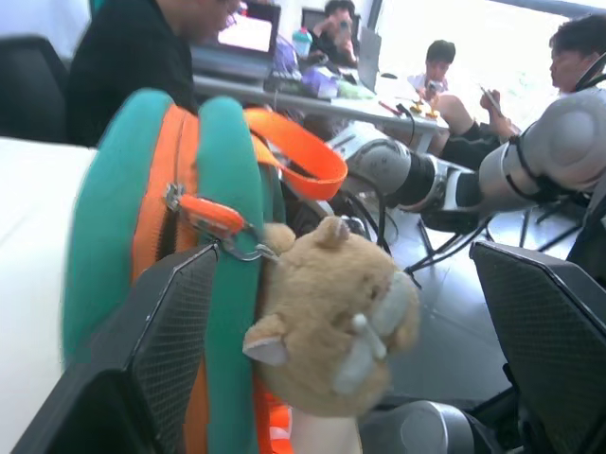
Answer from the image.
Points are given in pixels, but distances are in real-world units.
Q1. Please estimate how far the spot at pixel (434, 204) lies from the spot at pixel (64, 383).
A1. 14.8 inches.

Q2. Is the separation between the spot at pixel (178, 53) and the camera under 80 inches?
A2. Yes.

Q3. Depth reading at the spot at pixel (426, 158)?
A3. 15.1 inches.

Q4. I need to know if the spot at pixel (434, 204) is closer than 7 inches to the camera.
A4. No.

